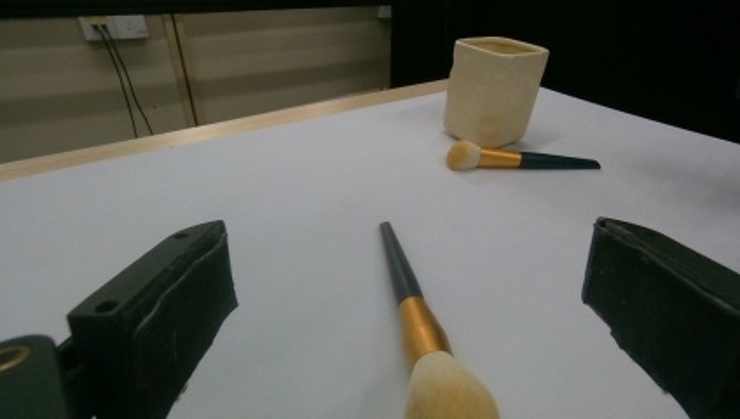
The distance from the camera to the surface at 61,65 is 111.8 cm.
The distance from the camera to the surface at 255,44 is 145.2 cm.
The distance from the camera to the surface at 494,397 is 19.4 cm.
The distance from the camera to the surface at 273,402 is 18.7 cm.
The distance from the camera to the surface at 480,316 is 23.8 cm.
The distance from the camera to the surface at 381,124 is 48.9 cm.
